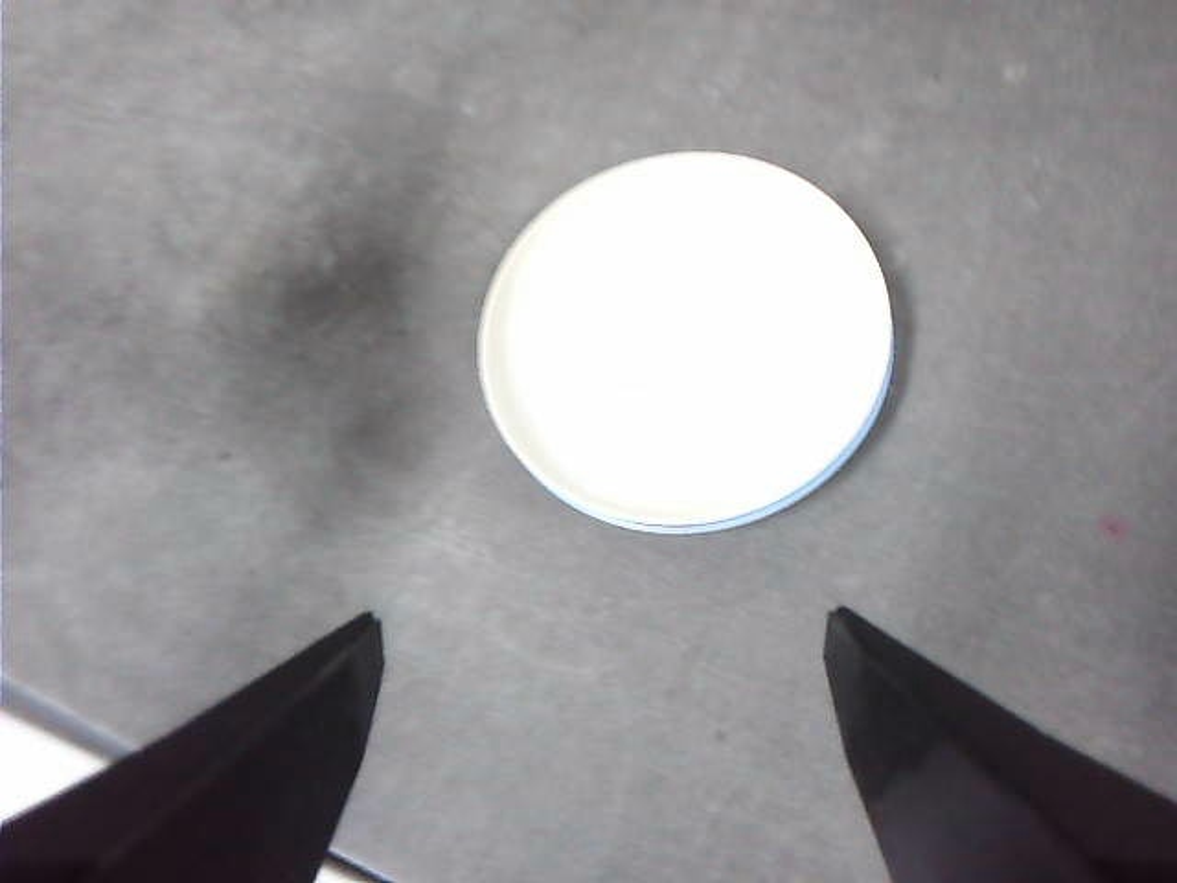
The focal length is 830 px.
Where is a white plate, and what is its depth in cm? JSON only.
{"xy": [685, 339], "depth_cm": 43.5}
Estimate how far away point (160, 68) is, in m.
0.622
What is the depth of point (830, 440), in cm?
39.5
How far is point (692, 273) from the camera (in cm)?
44.5
